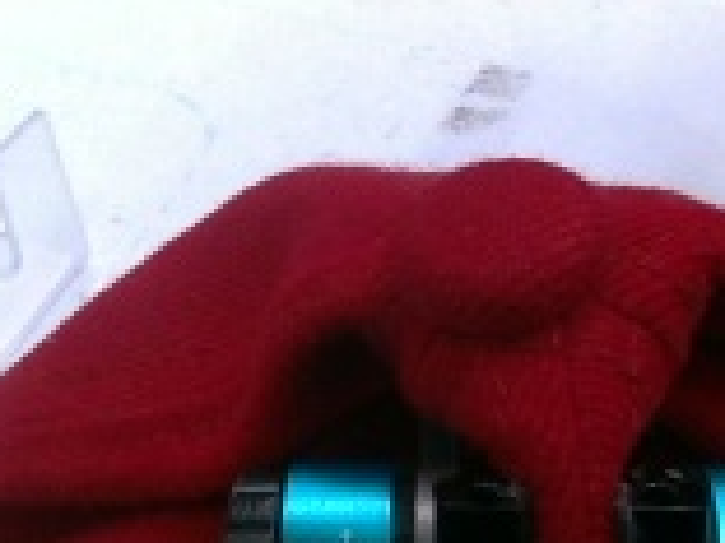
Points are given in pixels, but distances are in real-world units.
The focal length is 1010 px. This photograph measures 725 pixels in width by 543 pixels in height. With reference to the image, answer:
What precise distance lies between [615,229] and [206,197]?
319 mm

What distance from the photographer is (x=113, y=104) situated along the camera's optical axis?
43.2cm

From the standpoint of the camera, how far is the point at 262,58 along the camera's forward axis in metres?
0.455

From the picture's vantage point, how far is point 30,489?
0.110 m

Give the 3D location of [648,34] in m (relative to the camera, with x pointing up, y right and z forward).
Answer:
(0.108, 0.132, 0.469)

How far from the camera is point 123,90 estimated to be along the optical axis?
0.438 metres

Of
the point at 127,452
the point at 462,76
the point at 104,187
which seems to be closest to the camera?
the point at 127,452

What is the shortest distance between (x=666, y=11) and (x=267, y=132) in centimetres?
20.3

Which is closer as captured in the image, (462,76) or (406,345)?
(406,345)

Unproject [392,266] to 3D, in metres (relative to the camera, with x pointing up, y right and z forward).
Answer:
(0.000, 0.003, 0.089)

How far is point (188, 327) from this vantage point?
113 millimetres

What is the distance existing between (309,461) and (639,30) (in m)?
0.421

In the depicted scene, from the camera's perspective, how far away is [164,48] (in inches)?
18.09

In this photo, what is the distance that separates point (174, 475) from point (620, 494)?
4.6 cm

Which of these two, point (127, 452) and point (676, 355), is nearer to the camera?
point (676, 355)

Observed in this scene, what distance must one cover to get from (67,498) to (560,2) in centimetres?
42.6

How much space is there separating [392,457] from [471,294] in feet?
0.065

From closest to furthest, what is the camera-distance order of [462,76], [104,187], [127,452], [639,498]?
[639,498]
[127,452]
[104,187]
[462,76]

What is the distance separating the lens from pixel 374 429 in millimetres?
98

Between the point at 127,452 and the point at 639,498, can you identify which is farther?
the point at 127,452

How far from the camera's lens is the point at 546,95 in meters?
0.437

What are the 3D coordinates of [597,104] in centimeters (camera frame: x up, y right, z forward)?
(7.1, 10.0, 43.4)

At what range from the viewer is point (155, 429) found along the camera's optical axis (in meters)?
0.107
